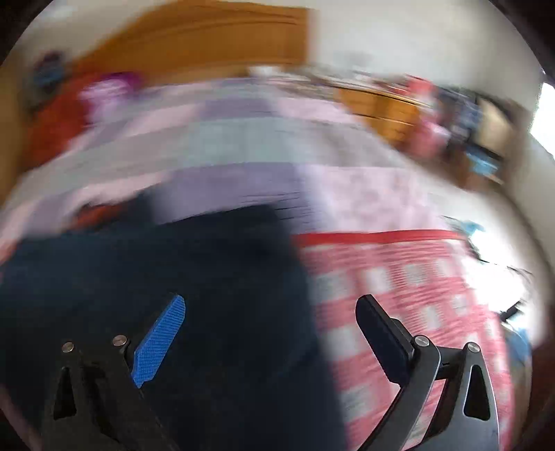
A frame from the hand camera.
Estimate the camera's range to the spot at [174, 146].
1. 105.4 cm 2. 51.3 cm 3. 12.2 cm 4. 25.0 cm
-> 2. 51.3 cm
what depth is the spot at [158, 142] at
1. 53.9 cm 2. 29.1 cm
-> 1. 53.9 cm
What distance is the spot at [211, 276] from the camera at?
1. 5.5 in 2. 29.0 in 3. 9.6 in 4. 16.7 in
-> 3. 9.6 in
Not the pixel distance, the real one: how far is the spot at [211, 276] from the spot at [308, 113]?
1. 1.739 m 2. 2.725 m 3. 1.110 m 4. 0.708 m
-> 4. 0.708 m
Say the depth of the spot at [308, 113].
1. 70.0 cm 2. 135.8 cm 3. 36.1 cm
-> 1. 70.0 cm
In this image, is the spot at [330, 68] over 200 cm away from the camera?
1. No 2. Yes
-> 1. No
